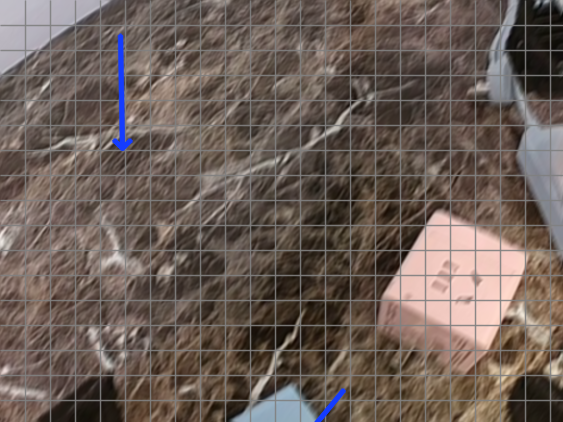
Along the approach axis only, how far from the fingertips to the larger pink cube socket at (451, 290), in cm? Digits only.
11.0
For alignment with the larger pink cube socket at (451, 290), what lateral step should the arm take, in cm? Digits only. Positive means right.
6.6
